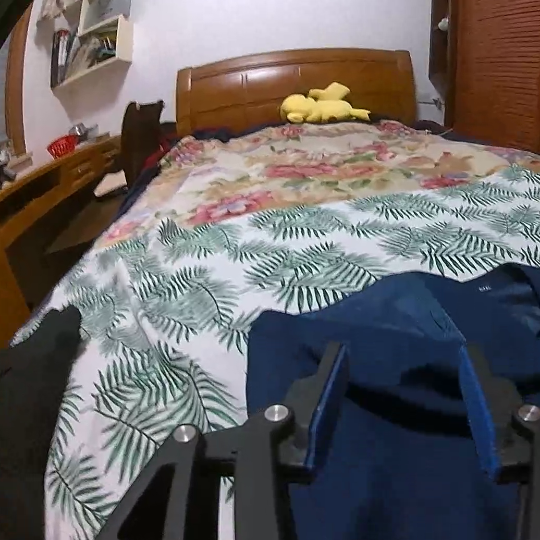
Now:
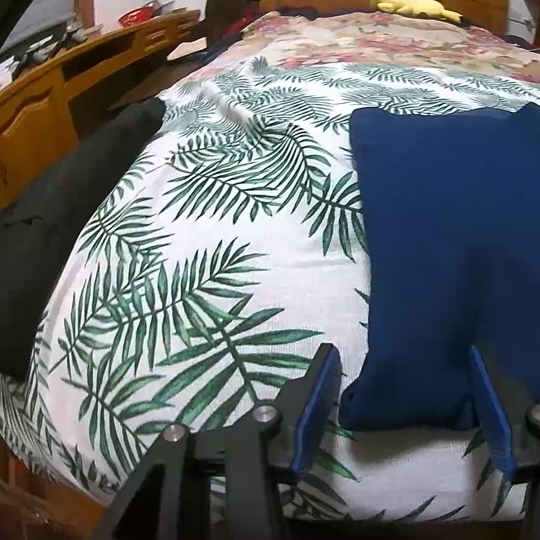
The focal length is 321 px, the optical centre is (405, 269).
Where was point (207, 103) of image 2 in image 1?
[121, 293]
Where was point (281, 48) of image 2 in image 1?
[195, 188]
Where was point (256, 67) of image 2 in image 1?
[164, 235]
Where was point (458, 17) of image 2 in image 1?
[367, 114]
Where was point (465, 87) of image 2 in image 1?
[373, 226]
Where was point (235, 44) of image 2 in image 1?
[153, 182]
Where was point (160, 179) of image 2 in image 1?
[94, 426]
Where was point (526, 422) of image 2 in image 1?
on the gripper
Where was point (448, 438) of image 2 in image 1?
out of view
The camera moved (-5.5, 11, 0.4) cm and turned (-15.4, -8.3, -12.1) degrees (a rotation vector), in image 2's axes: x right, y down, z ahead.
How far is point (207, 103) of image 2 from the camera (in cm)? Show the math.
Match in image 1: (121, 293)
Lens distortion: too large to triangulate
Depth by eye: about 37.5 cm
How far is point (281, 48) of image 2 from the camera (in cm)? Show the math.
Match in image 1: (195, 188)
Lens distortion: too large to triangulate
Depth by eye: about 76.9 cm
